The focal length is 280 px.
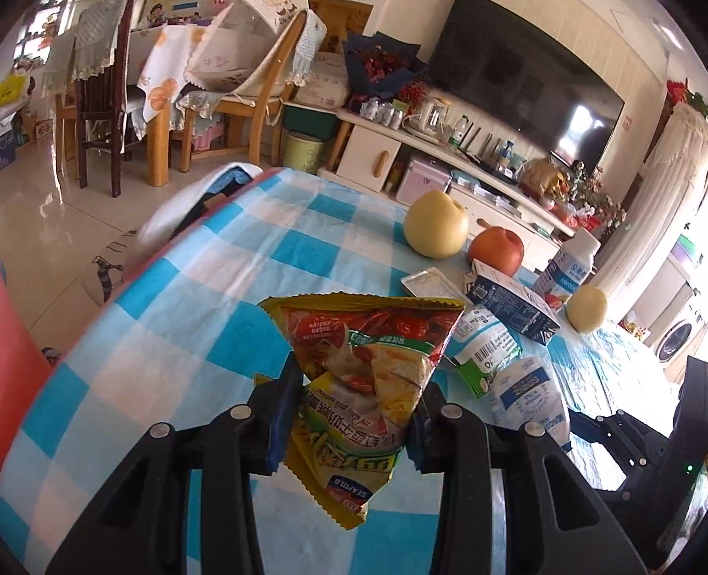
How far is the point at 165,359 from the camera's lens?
0.451 feet

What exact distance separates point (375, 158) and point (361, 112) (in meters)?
0.242

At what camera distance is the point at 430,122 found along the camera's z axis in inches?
46.24

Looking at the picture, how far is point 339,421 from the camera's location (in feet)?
0.297

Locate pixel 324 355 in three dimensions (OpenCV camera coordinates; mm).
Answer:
(-11, 25, 102)

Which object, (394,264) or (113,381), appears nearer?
(113,381)

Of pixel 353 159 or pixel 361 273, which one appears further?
pixel 353 159

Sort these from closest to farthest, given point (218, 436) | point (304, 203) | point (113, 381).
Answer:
point (218, 436)
point (113, 381)
point (304, 203)

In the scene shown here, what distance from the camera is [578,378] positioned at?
0.853 ft

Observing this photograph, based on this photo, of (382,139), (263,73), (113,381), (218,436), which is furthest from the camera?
(382,139)

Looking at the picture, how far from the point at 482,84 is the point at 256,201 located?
1513 mm

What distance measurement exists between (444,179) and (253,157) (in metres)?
0.916

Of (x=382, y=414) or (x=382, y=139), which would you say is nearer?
(x=382, y=414)

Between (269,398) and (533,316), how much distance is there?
0.296 meters

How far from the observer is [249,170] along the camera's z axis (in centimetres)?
33.6

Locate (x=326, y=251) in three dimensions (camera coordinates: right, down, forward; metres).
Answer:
(-0.027, -0.035, 0.271)

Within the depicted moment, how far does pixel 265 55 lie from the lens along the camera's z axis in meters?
0.851

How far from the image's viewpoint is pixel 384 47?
1.048m

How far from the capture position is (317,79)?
3.839 feet

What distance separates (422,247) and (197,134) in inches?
58.18

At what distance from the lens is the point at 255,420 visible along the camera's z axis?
7.2 cm

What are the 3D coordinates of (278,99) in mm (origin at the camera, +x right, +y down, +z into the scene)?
(-384, -970, 1177)

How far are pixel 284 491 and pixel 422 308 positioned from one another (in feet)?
0.370
